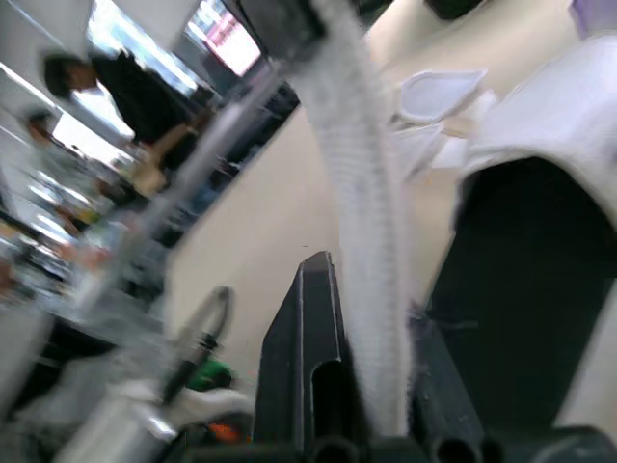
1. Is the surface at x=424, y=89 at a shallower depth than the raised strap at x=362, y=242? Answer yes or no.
No.
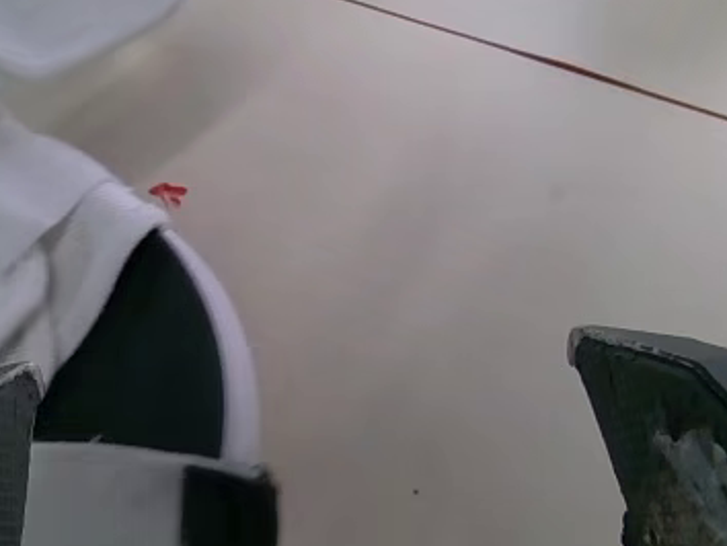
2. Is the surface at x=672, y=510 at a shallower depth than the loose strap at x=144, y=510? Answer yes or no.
Yes.
